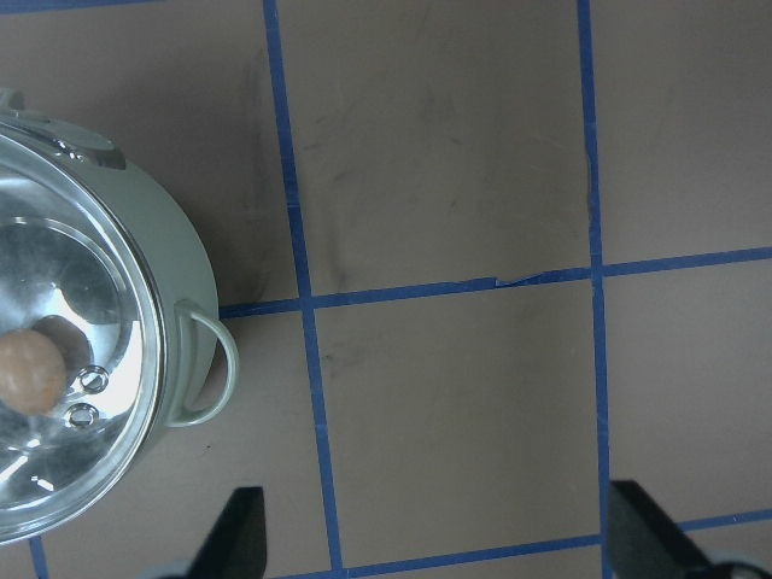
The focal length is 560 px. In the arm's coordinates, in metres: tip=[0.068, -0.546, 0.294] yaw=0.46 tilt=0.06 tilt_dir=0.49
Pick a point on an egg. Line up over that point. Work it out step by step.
Egg: pixel (33, 374)
Going straight down, the gripper lands at: (382, 330)
Offset right in the picture ≈ -0.230 m
Offset up in the picture ≈ -0.011 m
Picture right, in the arm's axes = (cos(yaw), sin(yaw)) = (cos(0.46), sin(0.46)) = (0.896, 0.444)
Picture up, in the arm's axes = (-sin(yaw), cos(yaw)) = (-0.444, 0.896)
Move = offset right · picture right + offset up · picture up = -0.230 · (0.896, 0.444) + (-0.011) · (-0.444, 0.896) = (-0.201, -0.112) m
New position = tip + move = (0.068, -0.546) + (-0.201, -0.112) = (-0.133, -0.658) m
Length of the move = √((-0.201)² + (-0.112)²) = 0.230 m
Already lined up (within 0.02 m)? 0.230 ≥ 0.02, so no
